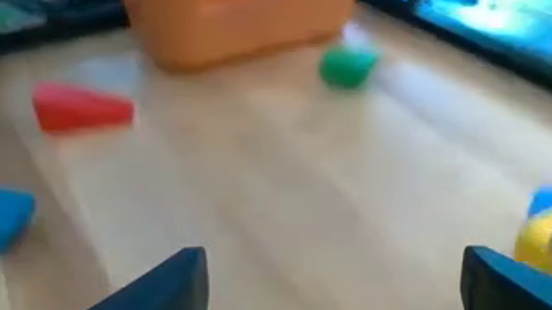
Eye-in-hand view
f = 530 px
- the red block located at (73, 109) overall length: 6.3 centimeters
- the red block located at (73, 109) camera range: 34.9 centimeters
